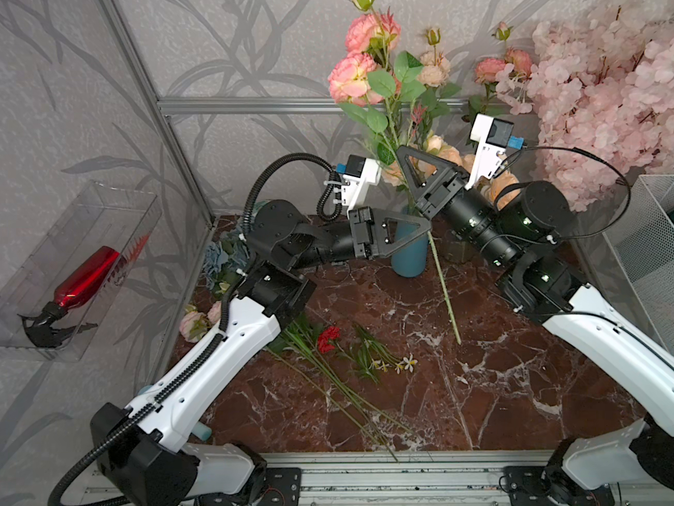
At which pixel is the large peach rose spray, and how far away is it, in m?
(434, 144), 0.562 m
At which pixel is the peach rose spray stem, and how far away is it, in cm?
(434, 69), 80.7 cm
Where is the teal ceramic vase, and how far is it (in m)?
(410, 260), 0.991 m
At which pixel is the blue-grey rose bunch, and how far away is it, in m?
(230, 252), 1.039 m
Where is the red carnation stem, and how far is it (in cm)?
(328, 337), 91.2 cm
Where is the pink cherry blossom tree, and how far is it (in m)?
(612, 88), 0.741 m
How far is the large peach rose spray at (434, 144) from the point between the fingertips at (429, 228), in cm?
13.3
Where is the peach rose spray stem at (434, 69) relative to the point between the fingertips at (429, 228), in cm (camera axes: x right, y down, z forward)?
5.2, -35.2, 28.6
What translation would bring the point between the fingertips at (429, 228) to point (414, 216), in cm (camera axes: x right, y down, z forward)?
-2.2, -1.5, -1.0
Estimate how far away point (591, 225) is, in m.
1.18
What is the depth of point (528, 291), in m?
0.46
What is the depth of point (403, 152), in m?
0.51
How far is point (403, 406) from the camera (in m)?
0.85
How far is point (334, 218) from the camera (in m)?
0.54
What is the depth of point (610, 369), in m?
0.45
